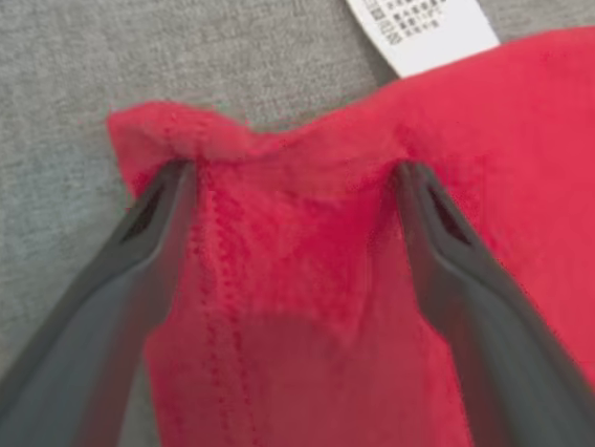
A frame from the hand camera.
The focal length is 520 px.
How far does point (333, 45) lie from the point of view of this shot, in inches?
Roughly 3.9 inches.
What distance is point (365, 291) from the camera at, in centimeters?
Roughly 10.5 centimeters.
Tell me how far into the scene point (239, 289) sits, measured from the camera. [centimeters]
Roughly 10.0 centimeters.
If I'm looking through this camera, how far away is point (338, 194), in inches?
Roughly 4.0 inches.
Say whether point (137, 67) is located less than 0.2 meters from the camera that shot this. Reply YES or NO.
YES.
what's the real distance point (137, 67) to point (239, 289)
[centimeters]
Roughly 4.6 centimeters.
